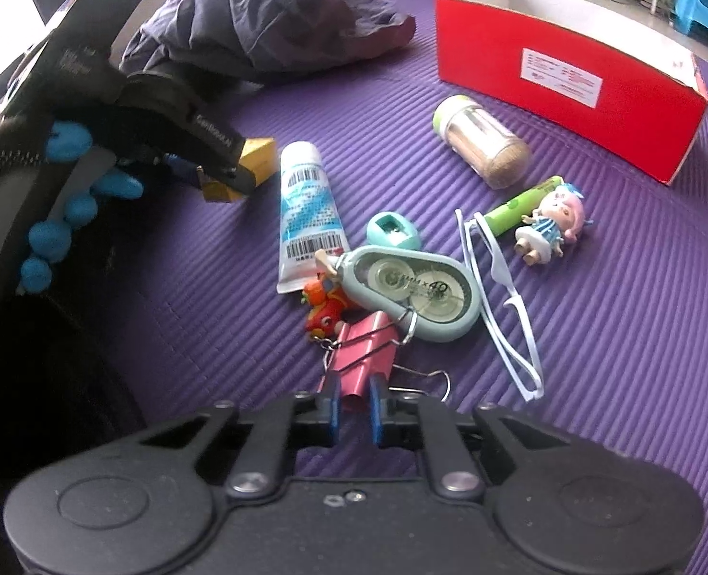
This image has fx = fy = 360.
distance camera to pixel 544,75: 10.1 in
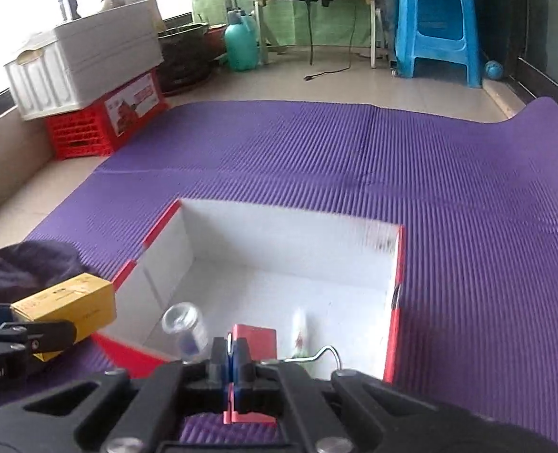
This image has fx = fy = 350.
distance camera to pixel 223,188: 25.6 in
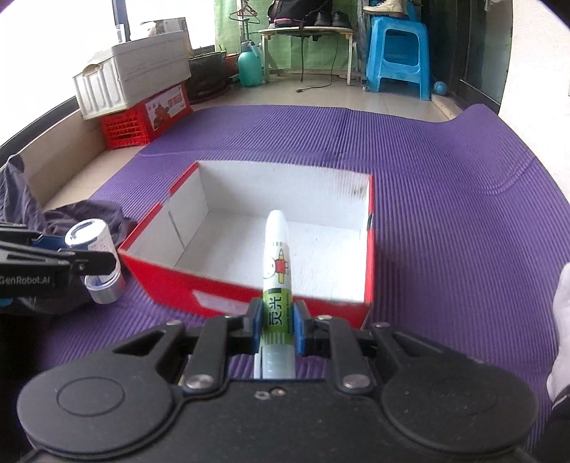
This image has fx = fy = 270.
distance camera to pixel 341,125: 29.7 in
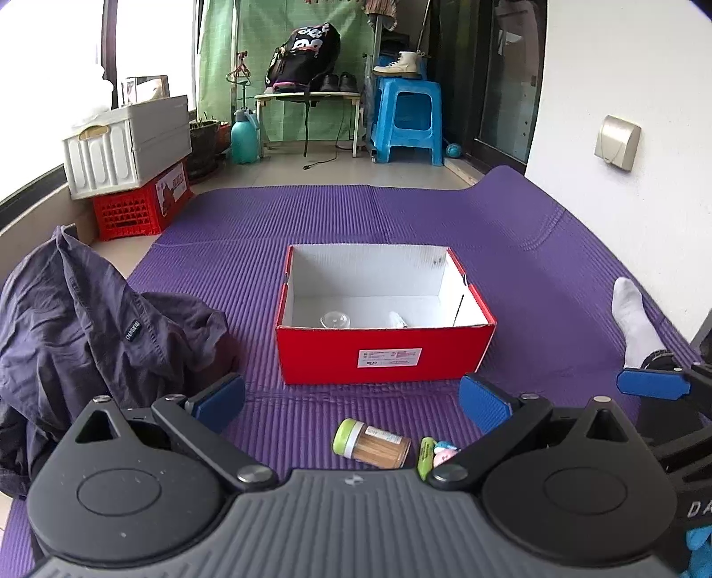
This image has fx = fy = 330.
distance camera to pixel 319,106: 64.2 in
